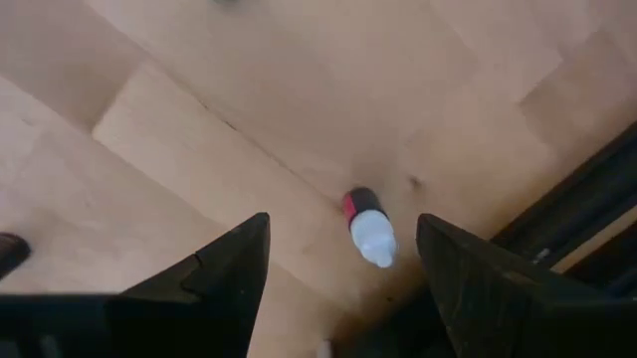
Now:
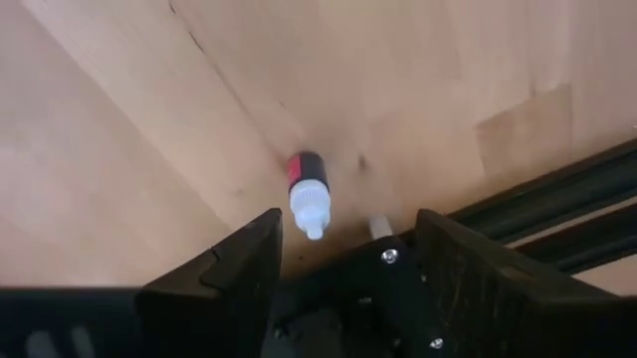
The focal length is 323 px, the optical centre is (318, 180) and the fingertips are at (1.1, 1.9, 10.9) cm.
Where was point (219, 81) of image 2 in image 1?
[259, 151]
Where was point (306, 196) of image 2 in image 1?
[364, 227]
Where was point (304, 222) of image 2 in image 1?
[370, 252]
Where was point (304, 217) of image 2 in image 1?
[368, 247]
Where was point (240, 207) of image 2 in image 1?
[313, 264]
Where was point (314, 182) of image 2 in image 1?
[368, 212]
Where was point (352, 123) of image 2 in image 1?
[389, 148]
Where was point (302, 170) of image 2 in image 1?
[355, 206]
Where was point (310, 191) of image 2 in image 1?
[367, 221]
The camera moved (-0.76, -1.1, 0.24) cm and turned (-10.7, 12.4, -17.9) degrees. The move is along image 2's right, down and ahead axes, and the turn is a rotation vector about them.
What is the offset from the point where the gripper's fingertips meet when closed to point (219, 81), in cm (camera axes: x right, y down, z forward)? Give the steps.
In image 1: (259, 151)
Lens distortion: small
Corrected for the turn = (259, 151) rotated by (10.7, -12.4, 17.9) degrees = (203, 55)
Parallax in y = 55 - 81 = -26 px
Pixels from centre = 55 - 180 = -125 px
Depth = (focal length × move down - pixels from centre × move ahead) / parallax = (323 × (-1.1) - (-125) × 0.24) / (-26) = (-355.3 - (-30)) / (-26) = -325.3 / (-26) = 12.5 cm
Right of the camera = (x - centre x) × depth / focal length = (219 - 318) × 12.5 / 323 = -3.8 cm
Down from the camera = (y - centre y) × depth / focal length = (81 - 180) × 12.5 / 323 = -3.8 cm
Offset = (right, down, depth) - fingertips = (-3.8, -3.8, 12.5) - (1.1, 1.9, 10.9) = (-4.9, -5.7, 1.6) cm
Between the fingers? no
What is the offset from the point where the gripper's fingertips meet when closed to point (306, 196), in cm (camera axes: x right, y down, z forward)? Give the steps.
In image 1: (364, 227)
Lens distortion: small
Corrected for the turn = (364, 227) rotated by (10.7, -12.4, 17.9) degrees = (287, 168)
Parallax in y = 168 - 196 = -28 px
Pixels from centre = 168 - 180 = -12 px
Depth = (focal length × move down - pixels from centre × move ahead) / parallax = (323 × (-1.1) - (-12) × 0.24) / (-28) = (-355.3 - (-2.88)) / (-28) = -352.42 / (-28) = 12.6 cm
Right of the camera = (x - centre x) × depth / focal length = (306 - 318) × 12.6 / 323 = -0.5 cm
Down from the camera = (y - centre y) × depth / focal length = (196 - 180) × 12.6 / 323 = 0.6 cm
Offset = (right, down, depth) - fingertips = (-0.5, 0.6, 12.6) - (1.1, 1.9, 10.9) = (-1.6, -1.3, 1.7) cm
Between the fingers? no
